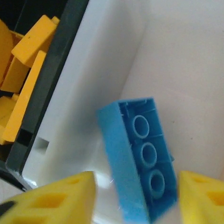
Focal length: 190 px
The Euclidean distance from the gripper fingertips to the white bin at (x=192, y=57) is 10.9 centimetres.
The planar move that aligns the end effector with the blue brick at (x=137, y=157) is 0.1 centimetres right and 0.4 centimetres up.
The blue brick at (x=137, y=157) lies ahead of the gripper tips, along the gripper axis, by 1.3 centimetres.
